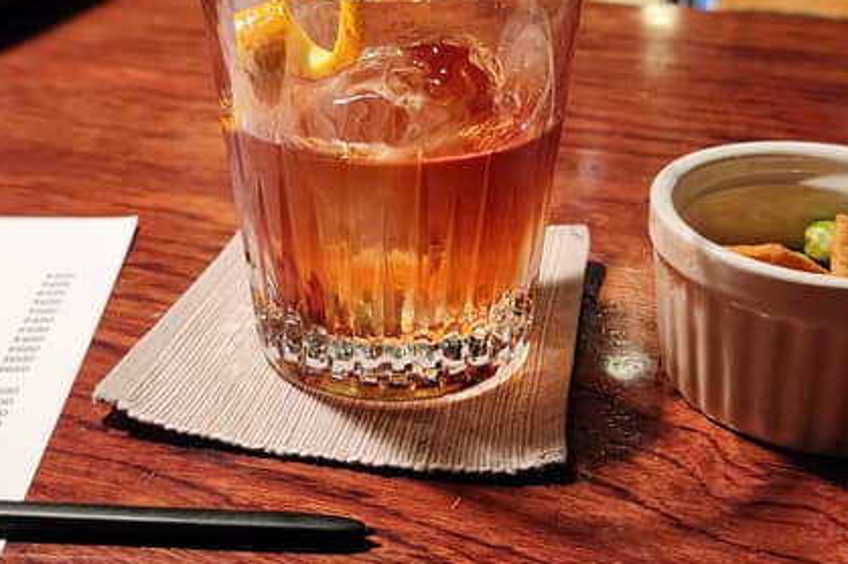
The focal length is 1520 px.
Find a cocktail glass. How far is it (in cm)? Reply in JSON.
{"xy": [392, 145], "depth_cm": 33.8}
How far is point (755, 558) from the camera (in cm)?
30.6
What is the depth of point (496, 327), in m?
0.348
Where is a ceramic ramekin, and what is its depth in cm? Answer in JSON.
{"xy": [816, 319], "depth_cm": 31.7}
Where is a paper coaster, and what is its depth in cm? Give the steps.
Position in the image: (305, 425)
Endpoints: (102, 380), (569, 388)
Size in the image = √((569 − 102)² + (388 − 380)²) = 467 px
True size ≈ 10.4 cm
Depth = focal length × true size / size in the image = 1520 × 10.4 / 467 = 33.9 cm
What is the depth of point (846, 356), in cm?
31.7
